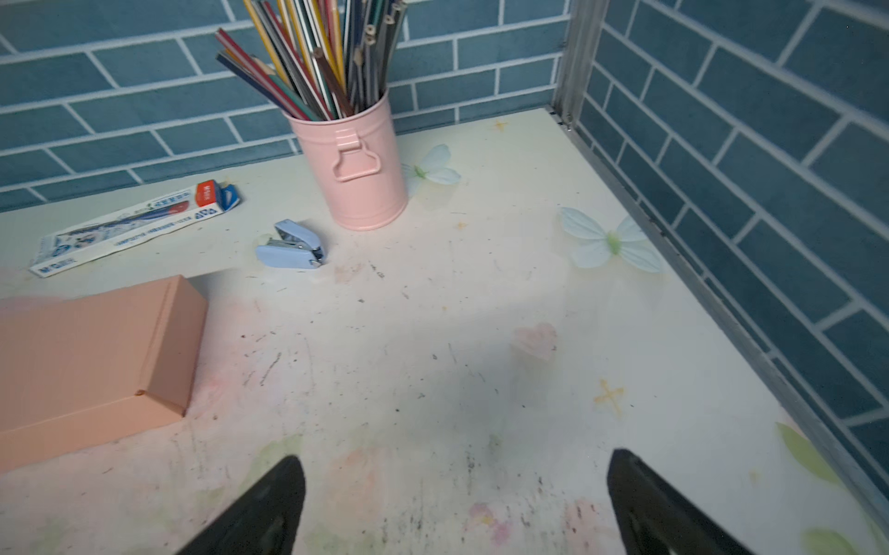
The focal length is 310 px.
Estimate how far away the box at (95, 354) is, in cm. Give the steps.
Actual size ≈ 12.0 cm
Opposite edges: (82, 298), (115, 438)
Apparent size = √((115 − 82)² + (438 − 298)²) = 144 px
Depth = focal length × actual size ÷ apparent size = 310 × 12.0 ÷ 144 = 25.8 cm
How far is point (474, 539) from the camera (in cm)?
20.1
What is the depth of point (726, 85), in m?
0.287
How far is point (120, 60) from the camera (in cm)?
35.1
